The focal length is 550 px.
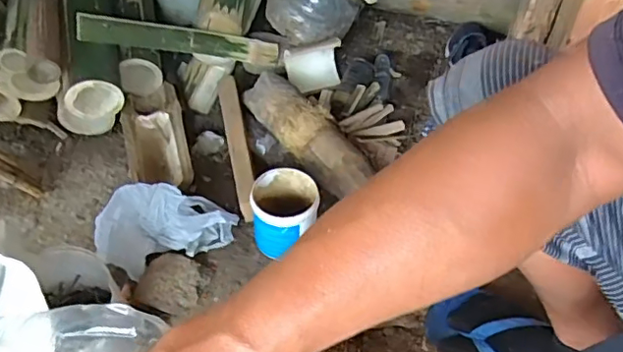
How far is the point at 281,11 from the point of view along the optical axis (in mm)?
1065

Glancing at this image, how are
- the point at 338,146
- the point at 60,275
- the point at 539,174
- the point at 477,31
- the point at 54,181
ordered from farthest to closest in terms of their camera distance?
1. the point at 477,31
2. the point at 54,181
3. the point at 338,146
4. the point at 60,275
5. the point at 539,174

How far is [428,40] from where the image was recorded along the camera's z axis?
1.19m

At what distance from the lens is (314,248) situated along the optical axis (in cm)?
27.7

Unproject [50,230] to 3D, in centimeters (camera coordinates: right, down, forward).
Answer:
(-42.6, 8.9, 89.5)

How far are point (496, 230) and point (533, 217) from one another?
21mm

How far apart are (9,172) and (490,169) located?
0.82m

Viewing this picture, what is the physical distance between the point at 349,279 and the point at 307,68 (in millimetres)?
851

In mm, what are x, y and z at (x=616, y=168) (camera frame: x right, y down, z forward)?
(146, -4, 262)

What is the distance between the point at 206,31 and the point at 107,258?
45.2 centimetres

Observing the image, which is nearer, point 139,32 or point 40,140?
point 139,32

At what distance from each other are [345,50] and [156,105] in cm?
42.0

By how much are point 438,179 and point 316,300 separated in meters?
0.08

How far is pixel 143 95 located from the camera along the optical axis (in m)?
1.08

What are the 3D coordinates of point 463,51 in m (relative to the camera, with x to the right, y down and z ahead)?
(0.289, -0.236, 1.042)

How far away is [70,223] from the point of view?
2.949ft

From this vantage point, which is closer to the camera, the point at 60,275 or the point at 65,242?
the point at 60,275

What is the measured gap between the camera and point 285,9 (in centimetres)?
105.7

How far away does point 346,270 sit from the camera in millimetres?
268

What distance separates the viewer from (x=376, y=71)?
1087 mm

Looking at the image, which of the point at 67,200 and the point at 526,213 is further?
the point at 67,200

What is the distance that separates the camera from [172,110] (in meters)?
1.00

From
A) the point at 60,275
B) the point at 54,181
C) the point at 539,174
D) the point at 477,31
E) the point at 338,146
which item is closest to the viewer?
the point at 539,174
